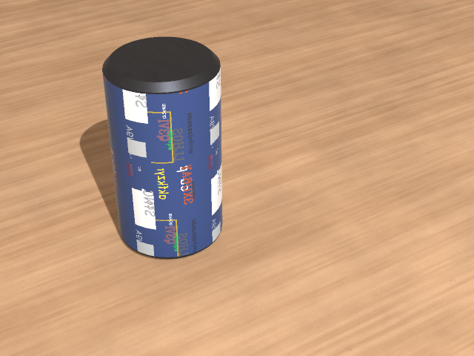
Prompt: Ranking the spot at pixel column 219, row 161 and the spot at pixel column 341, row 176 by distance from the camera, which comes out farther?
Response: spot at pixel column 341, row 176

Prompt: How far from the camera would you say the spot at pixel column 280, row 116 is (mm)? Just the number.
Response: 615

Prompt: Given 500mm, is the can @ column 166, row 144 nearer the camera than that?
Response: Yep

